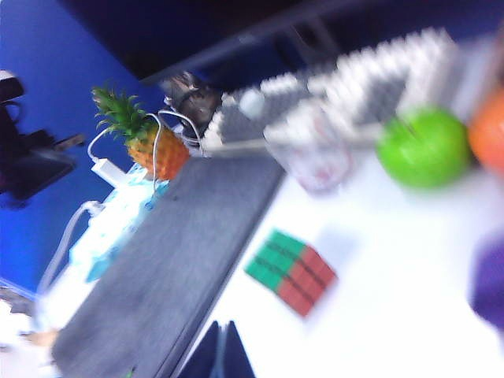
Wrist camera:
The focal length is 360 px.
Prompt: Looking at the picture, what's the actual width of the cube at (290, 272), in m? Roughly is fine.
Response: 0.05

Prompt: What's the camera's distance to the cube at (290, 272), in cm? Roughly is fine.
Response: 33

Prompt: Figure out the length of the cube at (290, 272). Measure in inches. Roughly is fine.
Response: 3

